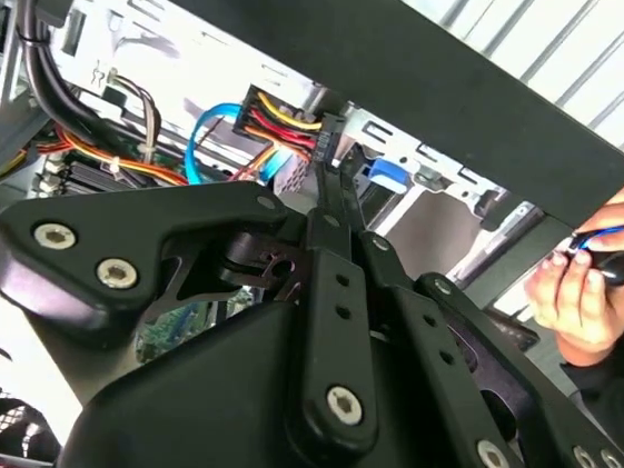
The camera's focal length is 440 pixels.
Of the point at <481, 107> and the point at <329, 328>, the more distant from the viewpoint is the point at <481, 107>.
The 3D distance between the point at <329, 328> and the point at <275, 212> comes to 4.1 centimeters.
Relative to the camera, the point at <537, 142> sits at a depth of 16.9 centimeters.
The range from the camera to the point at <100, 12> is 23.0 centimeters.
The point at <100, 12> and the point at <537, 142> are 22.7 centimeters apart.
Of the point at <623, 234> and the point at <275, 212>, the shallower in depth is the point at <275, 212>.
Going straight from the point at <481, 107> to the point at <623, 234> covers 30.0 centimeters.
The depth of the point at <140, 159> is 27.9 centimeters.
